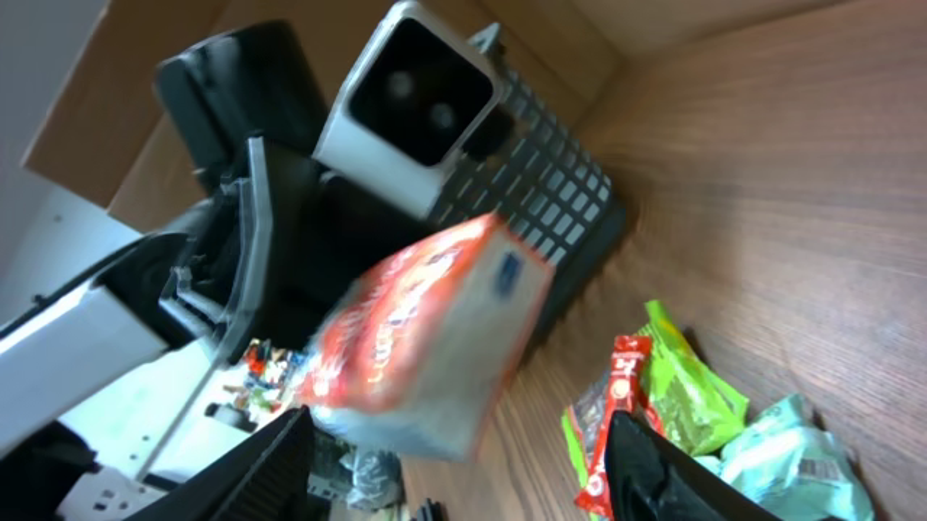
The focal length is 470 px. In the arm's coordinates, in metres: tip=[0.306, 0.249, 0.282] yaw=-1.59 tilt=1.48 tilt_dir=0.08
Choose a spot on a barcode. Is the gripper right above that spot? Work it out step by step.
Barcode: at (819, 469)
Going straight down, the gripper lands: below the picture
Offset right in the picture ~ 0.010 m
Offset up in the picture ~ 0.099 m
Picture right, in the arm's axes = (cos(yaw), sin(yaw)) = (cos(-1.59), sin(-1.59)) = (-0.019, -1.000)
Picture up, in the arm's axes = (-sin(yaw), cos(yaw)) = (1.000, -0.019)
Move = offset right * picture right + offset up * picture up = 0.010 * (-0.019, -1.000) + 0.099 * (1.000, -0.019) = (0.099, -0.012) m
Goal = tip + move = (0.306, 0.249) + (0.099, -0.012) = (0.405, 0.237) m
Length of the move = sqrt(0.099**2 + (-0.012)**2) = 0.100 m
Lined up (within 0.02 m)? 0.100 >= 0.02, so no
